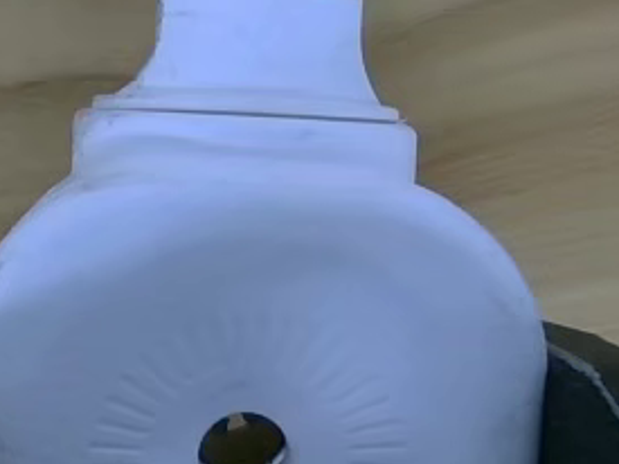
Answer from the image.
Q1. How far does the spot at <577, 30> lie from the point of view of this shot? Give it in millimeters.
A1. Somewhere near 133 mm.

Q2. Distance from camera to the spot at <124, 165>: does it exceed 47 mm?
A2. Yes

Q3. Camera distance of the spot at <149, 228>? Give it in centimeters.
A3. Approximately 7.7 cm.

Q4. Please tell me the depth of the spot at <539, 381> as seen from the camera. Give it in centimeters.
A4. It's 8.9 cm away.

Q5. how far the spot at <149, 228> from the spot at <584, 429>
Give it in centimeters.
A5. ~4.2 cm

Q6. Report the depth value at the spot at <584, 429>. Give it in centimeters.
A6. 8.3 cm from the camera.

